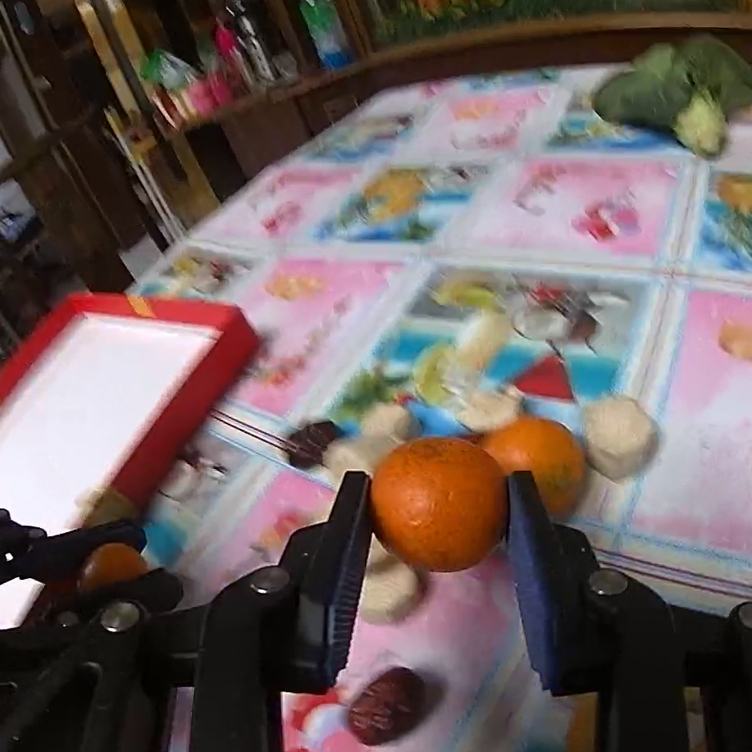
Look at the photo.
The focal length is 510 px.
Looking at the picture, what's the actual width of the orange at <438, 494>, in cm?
Just about 3.1 cm.
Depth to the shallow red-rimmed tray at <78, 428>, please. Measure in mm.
Around 278 mm.
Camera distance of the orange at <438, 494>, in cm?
Depth: 10.5 cm.
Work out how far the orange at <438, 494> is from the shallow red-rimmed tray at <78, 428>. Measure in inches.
It's about 11.7 in.
